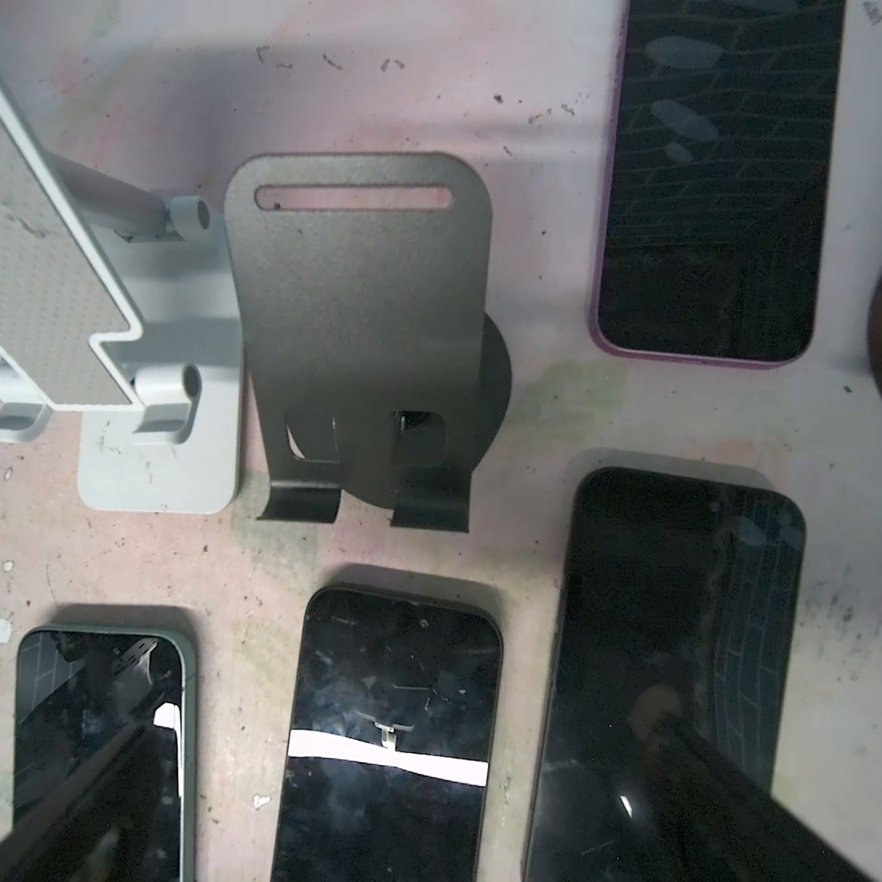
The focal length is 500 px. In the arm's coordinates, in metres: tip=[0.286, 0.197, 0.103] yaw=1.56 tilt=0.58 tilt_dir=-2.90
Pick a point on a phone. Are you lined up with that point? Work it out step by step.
Phone: pixel (399, 659)
Where the gripper would land: (427, 637)
Error right in the image ~ -0.010 m
Error up in the image ~ -0.007 m
Image right, in the arm's axes = (cos(yaw), sin(yaw)) = (cos(1.56), sin(1.56)) = (0.011, 1.000)
Image up, in the arm's axes = (-sin(yaw), cos(yaw)) = (-1.000, 0.011)
Move = error right * image right + error up * image up = -0.010 * (0.011, 1.000) + (-0.007) * (-1.000, 0.011) = (0.007, -0.010) m
New position = tip + move = (0.286, 0.197) + (0.007, -0.010) = (0.293, 0.187) m
Length of the move = sqrt(0.007**2 + (-0.010)**2) = 0.012 m
Lined up (within 0.02 m)? 0.012 < 0.02, so yes
